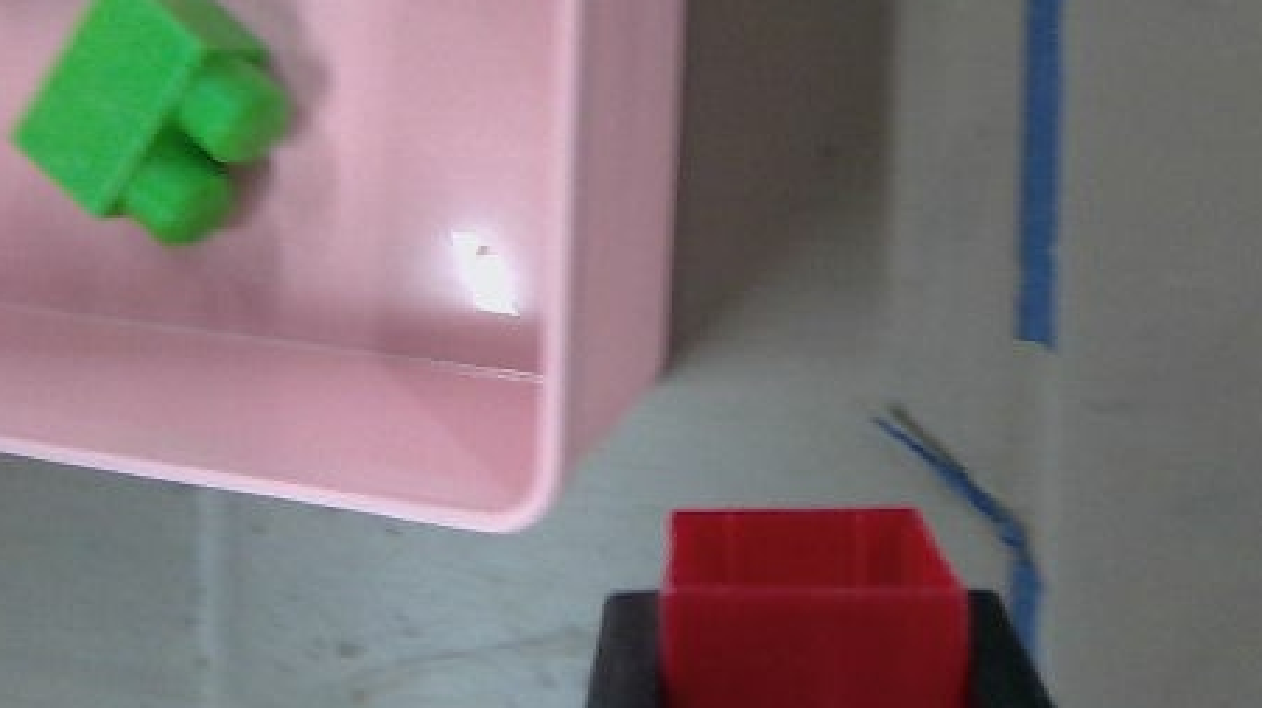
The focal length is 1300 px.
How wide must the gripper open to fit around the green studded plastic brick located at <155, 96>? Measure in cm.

6

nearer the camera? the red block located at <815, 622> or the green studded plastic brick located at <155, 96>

red block

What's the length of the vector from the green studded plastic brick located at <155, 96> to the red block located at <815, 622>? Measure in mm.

285

